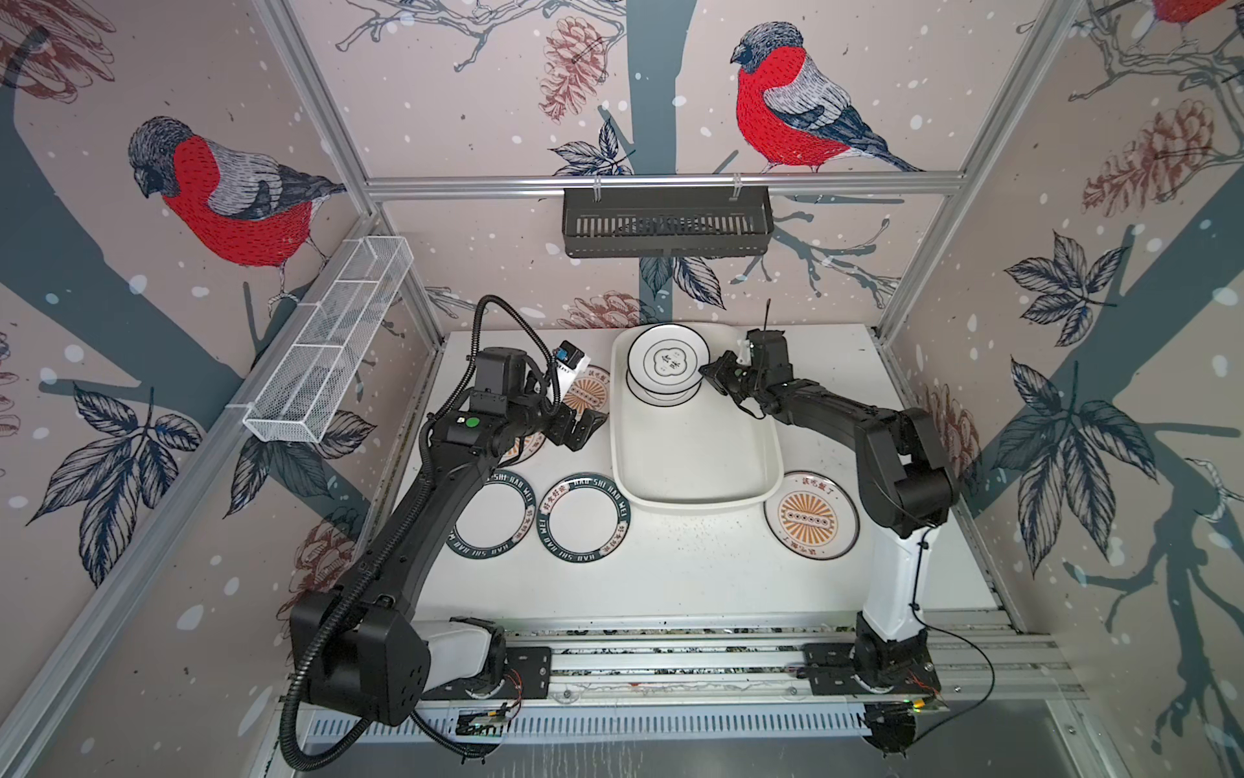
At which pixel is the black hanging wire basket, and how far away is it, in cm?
(596, 223), 95.6 cm
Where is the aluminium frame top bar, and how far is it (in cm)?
(894, 183), 94.0 cm
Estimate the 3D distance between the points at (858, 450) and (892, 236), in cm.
69.5
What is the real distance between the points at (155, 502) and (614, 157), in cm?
87.4
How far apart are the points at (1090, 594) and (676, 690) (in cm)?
63.4
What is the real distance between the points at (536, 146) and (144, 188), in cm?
57.2
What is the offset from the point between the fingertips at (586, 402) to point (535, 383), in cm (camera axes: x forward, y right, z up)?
-7.5, -7.0, 3.3
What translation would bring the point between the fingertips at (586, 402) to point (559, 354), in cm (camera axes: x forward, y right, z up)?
-12.7, -2.4, 7.5
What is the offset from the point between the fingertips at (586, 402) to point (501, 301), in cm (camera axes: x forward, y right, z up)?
-14.9, -10.0, 14.8
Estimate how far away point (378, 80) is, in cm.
81.4
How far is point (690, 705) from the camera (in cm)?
72.5
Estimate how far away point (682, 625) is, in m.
0.81
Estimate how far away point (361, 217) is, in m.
0.96
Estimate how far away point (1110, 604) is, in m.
0.67
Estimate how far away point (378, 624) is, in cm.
39.0
